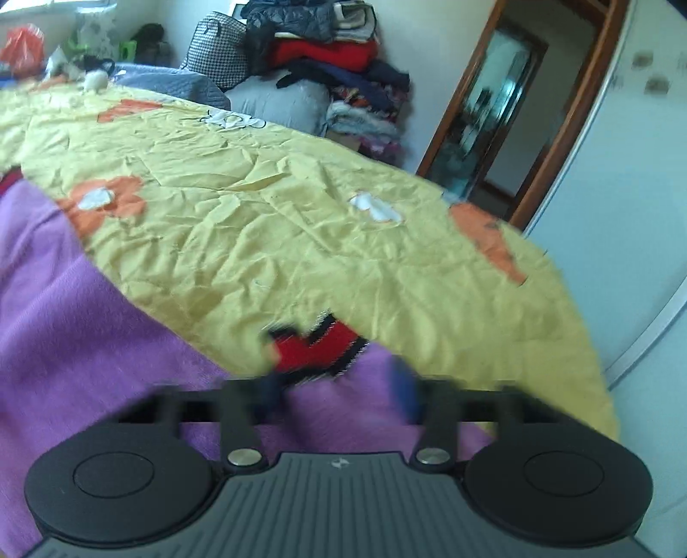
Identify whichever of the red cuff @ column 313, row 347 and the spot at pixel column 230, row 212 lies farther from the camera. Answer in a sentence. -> I'd go with the spot at pixel column 230, row 212.
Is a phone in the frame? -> No
